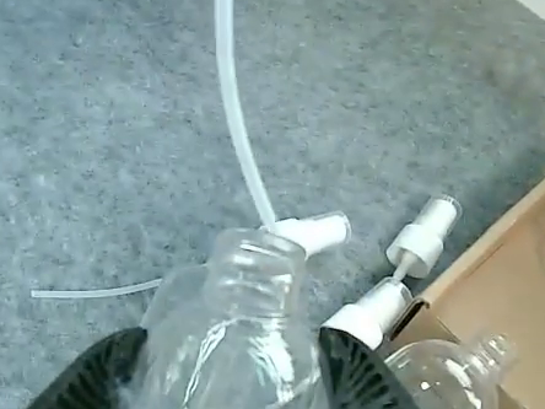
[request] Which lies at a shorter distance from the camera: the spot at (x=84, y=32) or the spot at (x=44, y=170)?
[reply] The spot at (x=44, y=170).
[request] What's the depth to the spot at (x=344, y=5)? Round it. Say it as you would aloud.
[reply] Forty-one centimetres.
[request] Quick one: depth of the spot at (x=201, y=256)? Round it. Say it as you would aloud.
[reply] Twenty-six centimetres.
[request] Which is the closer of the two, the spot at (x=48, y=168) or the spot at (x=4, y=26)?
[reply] The spot at (x=48, y=168).
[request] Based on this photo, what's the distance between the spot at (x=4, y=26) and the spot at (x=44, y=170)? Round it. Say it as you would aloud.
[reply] Twelve centimetres.
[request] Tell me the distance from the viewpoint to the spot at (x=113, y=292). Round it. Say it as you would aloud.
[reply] Twenty-four centimetres.
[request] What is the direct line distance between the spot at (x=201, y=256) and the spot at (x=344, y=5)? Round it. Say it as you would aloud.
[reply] Twenty-four centimetres.
